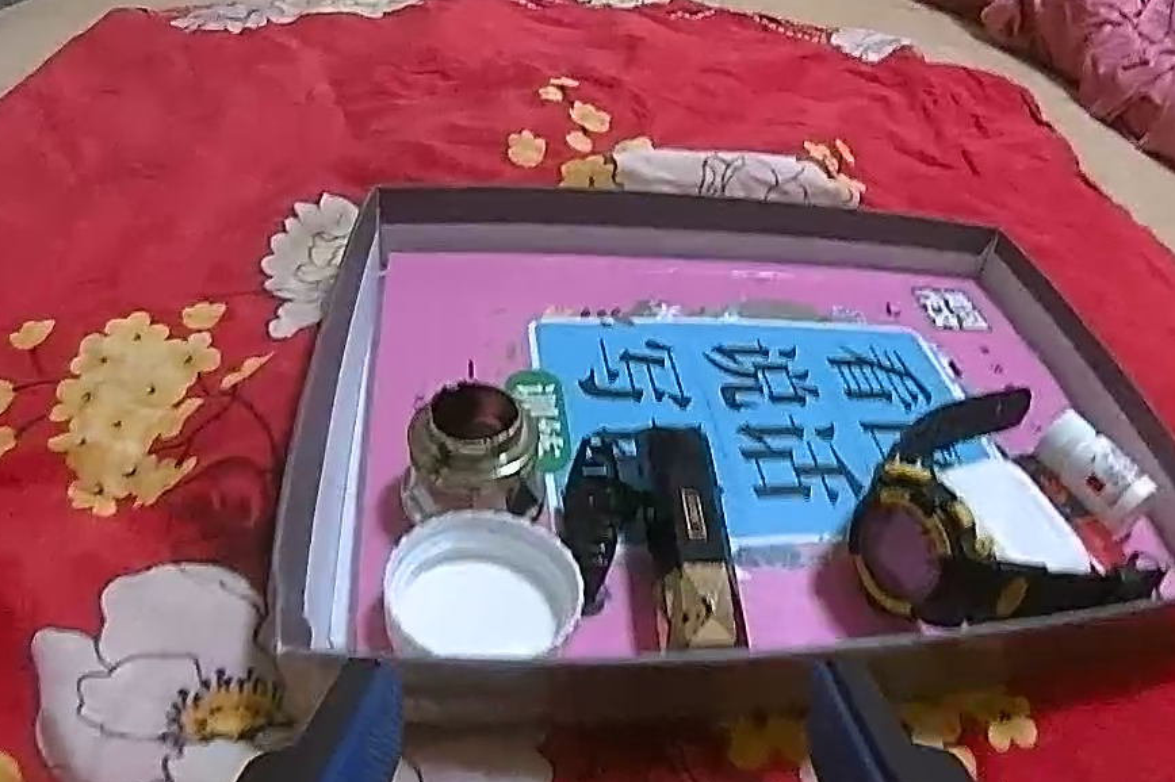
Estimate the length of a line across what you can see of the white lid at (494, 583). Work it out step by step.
Actual span ≈ 5.2 cm
Edge pixels: (382, 583), (582, 583)
Span in pixels = 582 - 382 = 200 px
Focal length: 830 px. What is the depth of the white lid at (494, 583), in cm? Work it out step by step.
Depth = focal length × actual span / span in pixels = 830 × 5.2 / 200 = 21.6 cm
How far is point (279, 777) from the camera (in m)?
0.087
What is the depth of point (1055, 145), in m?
0.567
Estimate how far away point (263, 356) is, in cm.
28.7
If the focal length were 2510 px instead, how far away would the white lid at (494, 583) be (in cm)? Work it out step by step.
Depth = focal length × actual span / span in pixels = 2510 × 5.2 / 200 = 65.3 cm
